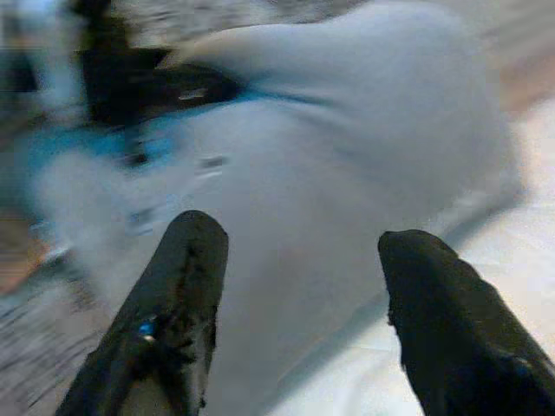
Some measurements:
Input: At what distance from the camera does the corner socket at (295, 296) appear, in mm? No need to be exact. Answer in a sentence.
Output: I can't answer that: there isn't a corner socket in the photo.
Input: How far away does the grey cushion at (330, 174) sit from the point where this was shot, in mm? No need to be exact. Answer in a sentence.
Output: From the lens, the grey cushion at (330, 174) is about 236 millimetres away.
